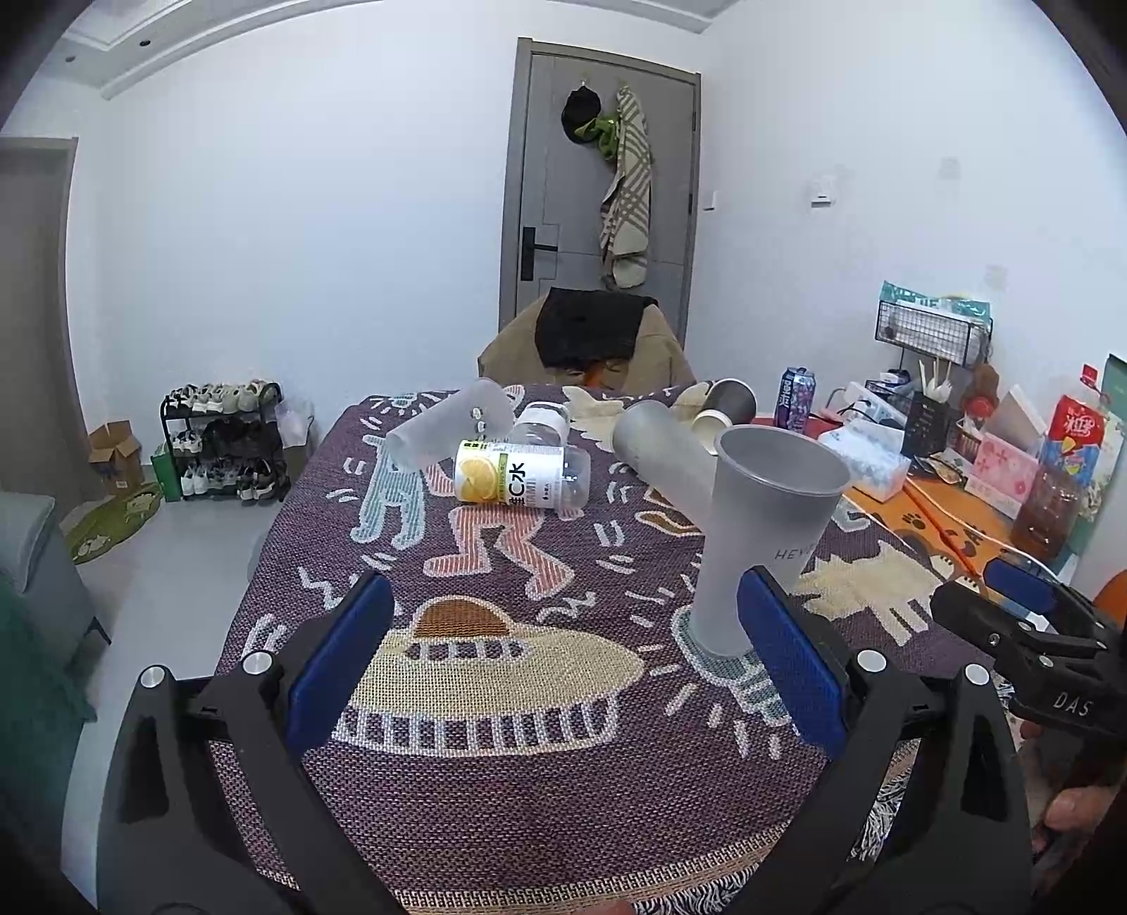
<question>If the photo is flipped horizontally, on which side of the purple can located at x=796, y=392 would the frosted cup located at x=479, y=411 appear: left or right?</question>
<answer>Right.</answer>
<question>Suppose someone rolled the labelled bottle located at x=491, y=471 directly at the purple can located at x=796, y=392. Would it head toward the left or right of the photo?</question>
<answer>Right.</answer>
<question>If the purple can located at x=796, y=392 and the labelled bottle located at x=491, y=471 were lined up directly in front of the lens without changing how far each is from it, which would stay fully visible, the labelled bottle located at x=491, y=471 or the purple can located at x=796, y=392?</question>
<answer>The labelled bottle.</answer>
